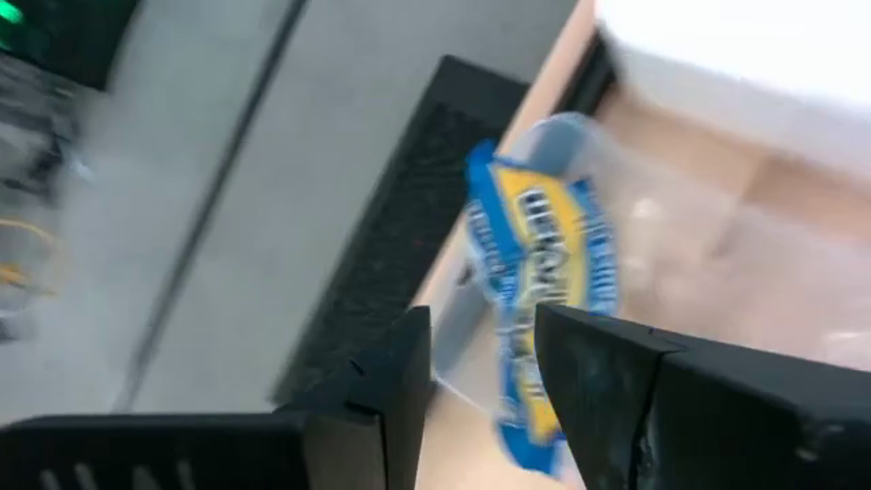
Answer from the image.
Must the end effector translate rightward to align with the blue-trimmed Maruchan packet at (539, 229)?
yes
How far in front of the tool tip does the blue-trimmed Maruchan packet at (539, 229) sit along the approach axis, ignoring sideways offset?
7.9 cm
